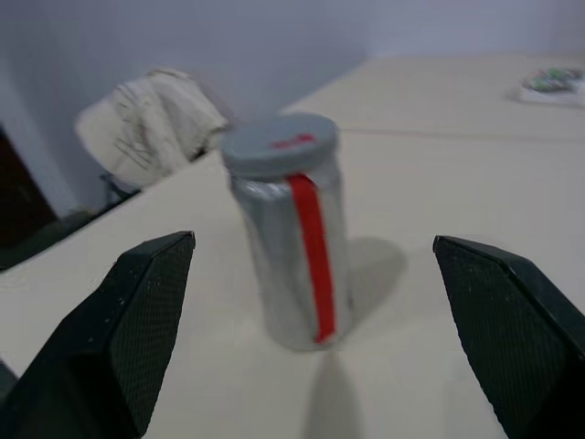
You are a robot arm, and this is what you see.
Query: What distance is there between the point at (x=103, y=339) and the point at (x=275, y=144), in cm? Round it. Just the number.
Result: 11
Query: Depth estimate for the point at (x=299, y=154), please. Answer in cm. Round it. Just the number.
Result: 14
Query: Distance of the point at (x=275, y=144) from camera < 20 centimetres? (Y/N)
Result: Y.
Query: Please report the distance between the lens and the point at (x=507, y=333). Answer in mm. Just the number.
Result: 68
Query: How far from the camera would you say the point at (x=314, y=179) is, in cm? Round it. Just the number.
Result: 15
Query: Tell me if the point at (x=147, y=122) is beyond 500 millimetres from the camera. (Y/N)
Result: Y.
